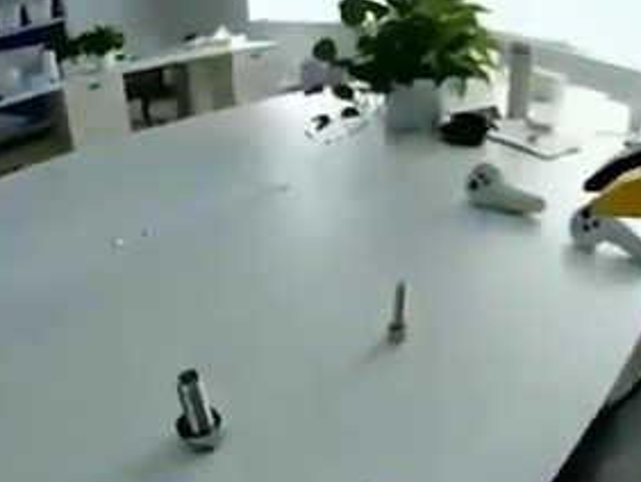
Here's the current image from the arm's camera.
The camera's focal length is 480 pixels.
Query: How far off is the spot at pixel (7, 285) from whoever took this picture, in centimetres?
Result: 54.2 centimetres.
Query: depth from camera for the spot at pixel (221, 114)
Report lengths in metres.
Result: 1.275 metres.
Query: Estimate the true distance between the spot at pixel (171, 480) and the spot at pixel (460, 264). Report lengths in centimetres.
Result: 40.3 centimetres.
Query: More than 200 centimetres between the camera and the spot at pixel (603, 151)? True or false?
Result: False.
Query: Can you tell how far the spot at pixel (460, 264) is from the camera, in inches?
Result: 22.2 inches.
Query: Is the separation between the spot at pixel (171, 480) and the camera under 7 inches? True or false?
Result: False.
